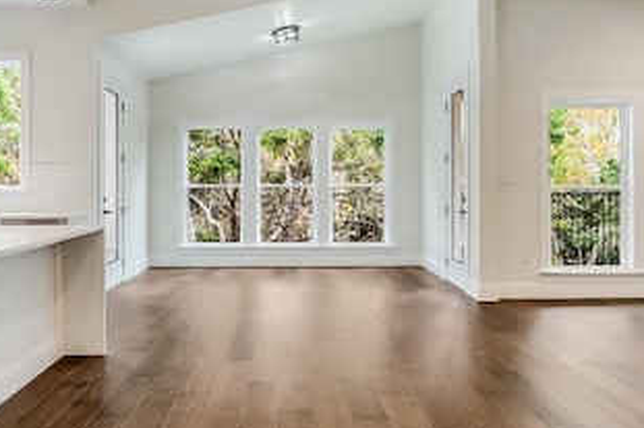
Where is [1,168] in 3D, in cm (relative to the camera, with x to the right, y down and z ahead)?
(-311, -45, 585)

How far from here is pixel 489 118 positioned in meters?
5.86

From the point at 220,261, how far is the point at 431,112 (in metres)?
3.46

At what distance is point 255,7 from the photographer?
230 inches

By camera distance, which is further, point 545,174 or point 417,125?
point 417,125

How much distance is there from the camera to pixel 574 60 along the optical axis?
608 centimetres

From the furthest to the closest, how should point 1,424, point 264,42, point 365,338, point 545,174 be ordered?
point 264,42
point 545,174
point 365,338
point 1,424

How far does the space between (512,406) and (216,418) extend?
145cm

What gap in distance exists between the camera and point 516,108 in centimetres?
604

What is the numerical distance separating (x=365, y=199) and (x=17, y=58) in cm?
474

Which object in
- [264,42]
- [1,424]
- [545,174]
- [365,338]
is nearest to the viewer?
[1,424]

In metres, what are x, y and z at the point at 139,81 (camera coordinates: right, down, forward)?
(-2.35, -1.71, 7.77)

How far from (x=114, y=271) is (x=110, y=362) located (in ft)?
10.3

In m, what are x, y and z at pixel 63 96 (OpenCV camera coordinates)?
(-2.46, -1.12, 5.72)

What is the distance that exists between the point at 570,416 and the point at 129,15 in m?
4.94

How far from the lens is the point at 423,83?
8.41 metres

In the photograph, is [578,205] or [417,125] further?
[417,125]

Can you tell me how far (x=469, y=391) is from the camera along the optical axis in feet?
10.9

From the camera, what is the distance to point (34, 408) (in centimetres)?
301

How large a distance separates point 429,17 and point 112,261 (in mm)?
4950

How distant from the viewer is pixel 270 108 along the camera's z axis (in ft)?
27.7

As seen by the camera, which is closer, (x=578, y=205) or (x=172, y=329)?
(x=172, y=329)

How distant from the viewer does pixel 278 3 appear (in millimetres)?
5867
